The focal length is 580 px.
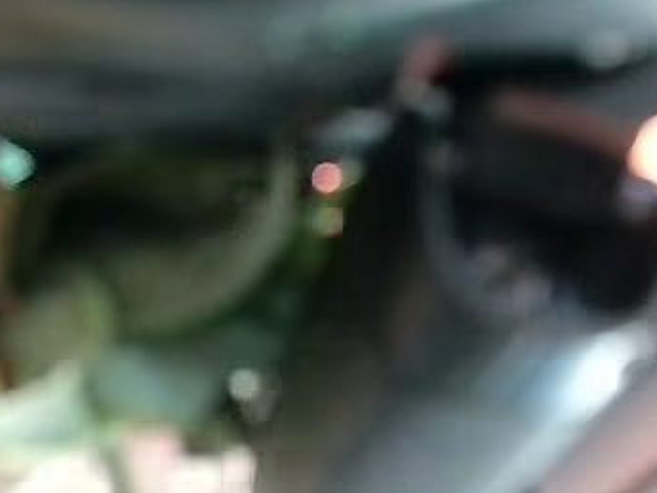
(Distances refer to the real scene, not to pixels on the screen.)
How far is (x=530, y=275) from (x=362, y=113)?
0.095ft

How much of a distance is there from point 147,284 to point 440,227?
0.059 metres

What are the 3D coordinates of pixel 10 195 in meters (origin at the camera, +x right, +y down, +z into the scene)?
(-0.050, -0.008, 0.088)

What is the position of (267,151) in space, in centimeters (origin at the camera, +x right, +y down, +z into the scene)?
(-0.8, -1.2, 8.0)

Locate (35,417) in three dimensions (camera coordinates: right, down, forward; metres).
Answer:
(-0.057, 0.033, 0.102)

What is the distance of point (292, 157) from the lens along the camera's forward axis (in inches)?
3.21

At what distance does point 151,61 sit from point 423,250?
0.030 metres

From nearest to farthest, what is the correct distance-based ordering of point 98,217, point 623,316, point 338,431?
point 623,316, point 338,431, point 98,217

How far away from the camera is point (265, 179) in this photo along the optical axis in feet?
0.293

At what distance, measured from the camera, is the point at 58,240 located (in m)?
0.094

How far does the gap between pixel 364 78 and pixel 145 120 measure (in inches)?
0.94

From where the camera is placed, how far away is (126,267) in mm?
97

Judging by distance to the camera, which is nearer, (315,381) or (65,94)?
(65,94)

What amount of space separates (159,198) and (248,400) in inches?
1.48

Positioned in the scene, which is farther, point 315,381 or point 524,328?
point 315,381

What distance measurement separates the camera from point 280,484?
8.2cm

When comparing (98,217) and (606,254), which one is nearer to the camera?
(606,254)

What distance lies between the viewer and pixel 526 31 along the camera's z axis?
5.2 centimetres

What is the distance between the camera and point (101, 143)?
0.070m

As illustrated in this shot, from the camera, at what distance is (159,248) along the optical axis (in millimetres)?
97

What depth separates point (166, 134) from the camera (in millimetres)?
69

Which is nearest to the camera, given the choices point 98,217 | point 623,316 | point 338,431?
point 623,316
